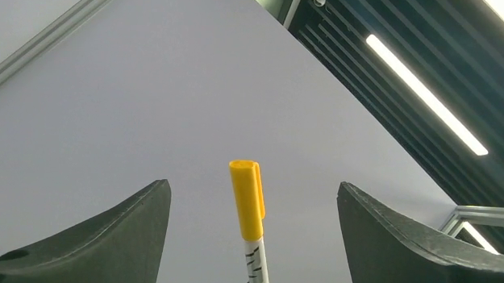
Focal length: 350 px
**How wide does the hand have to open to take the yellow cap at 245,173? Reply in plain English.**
1.2 cm wide.

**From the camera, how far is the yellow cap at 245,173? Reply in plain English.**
The yellow cap at 245,173 sits about 15.4 cm away.

